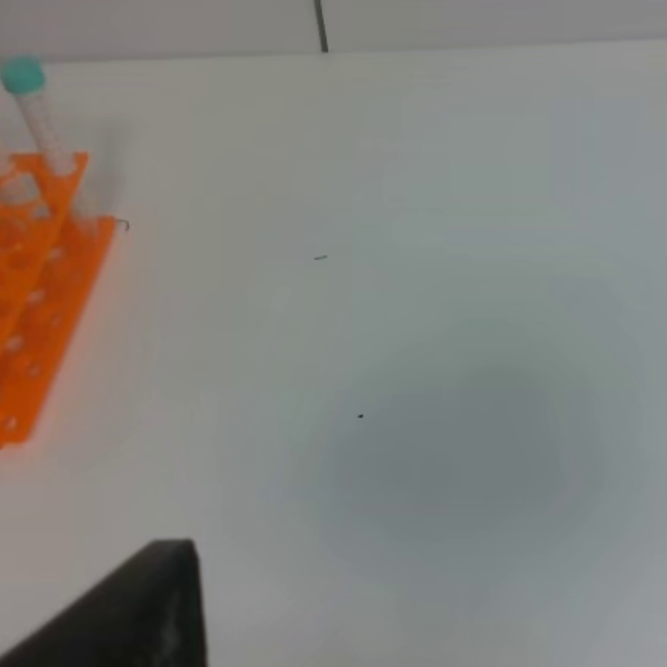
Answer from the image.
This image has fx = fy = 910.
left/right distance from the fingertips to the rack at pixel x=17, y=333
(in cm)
left by 22.2
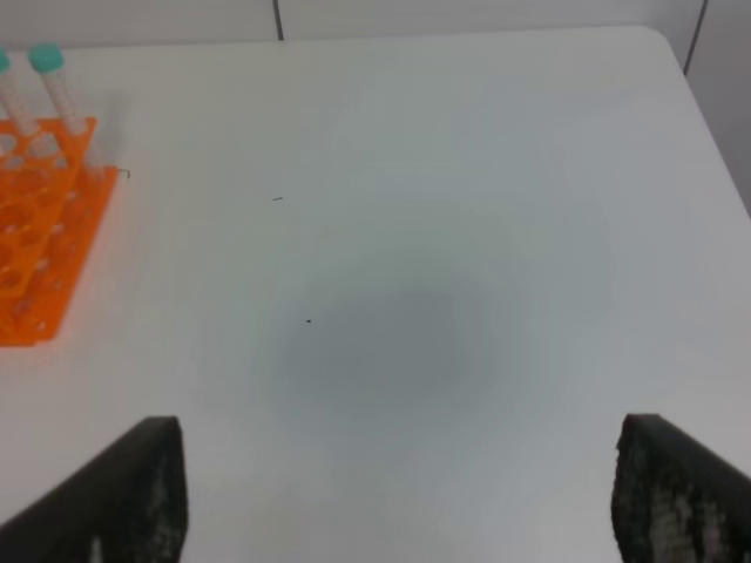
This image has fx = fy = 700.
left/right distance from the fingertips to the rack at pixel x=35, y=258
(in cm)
left by 21.5
